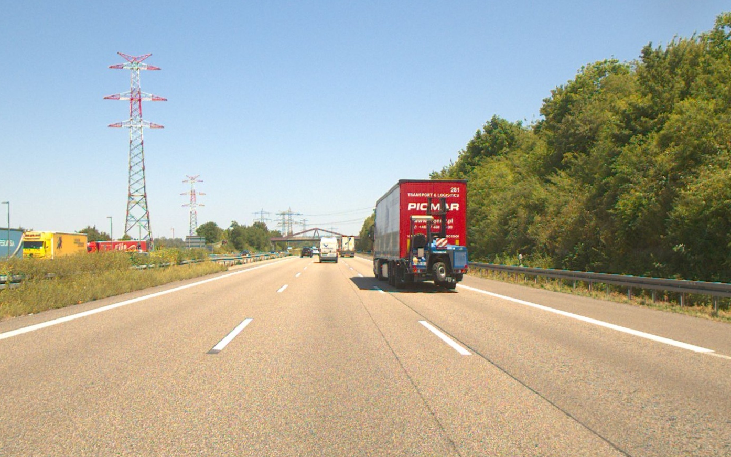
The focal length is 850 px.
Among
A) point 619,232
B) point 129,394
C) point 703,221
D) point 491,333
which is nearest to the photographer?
point 129,394

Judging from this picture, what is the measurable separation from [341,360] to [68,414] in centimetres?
463

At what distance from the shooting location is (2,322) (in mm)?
16983

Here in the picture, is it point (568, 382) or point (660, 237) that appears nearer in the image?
point (568, 382)

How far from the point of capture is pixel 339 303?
23.9 metres

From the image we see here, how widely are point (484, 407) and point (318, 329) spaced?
319 inches

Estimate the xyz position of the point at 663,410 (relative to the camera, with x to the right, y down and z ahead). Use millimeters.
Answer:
(2885, 1678, 8259)

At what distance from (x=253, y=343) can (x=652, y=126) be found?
2966 centimetres

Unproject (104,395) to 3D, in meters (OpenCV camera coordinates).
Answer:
(-2.71, 1.65, 8.69)

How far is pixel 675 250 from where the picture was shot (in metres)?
29.6

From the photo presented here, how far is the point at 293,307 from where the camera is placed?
21971mm

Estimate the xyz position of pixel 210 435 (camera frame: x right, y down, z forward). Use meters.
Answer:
(-1.28, 1.62, 6.93)

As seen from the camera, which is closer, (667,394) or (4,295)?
(667,394)

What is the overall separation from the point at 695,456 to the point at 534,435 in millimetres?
1254

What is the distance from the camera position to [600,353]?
12621 millimetres

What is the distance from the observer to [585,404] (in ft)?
27.7

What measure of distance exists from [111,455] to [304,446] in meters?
1.44

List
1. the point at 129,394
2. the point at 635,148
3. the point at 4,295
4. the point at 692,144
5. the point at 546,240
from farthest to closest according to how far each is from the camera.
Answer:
the point at 546,240
the point at 635,148
the point at 692,144
the point at 4,295
the point at 129,394

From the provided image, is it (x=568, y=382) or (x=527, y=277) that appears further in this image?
(x=527, y=277)

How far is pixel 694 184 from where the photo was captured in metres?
29.6

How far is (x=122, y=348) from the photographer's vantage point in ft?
41.8

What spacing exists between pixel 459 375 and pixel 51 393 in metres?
4.70

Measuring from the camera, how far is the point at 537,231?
50.0 metres
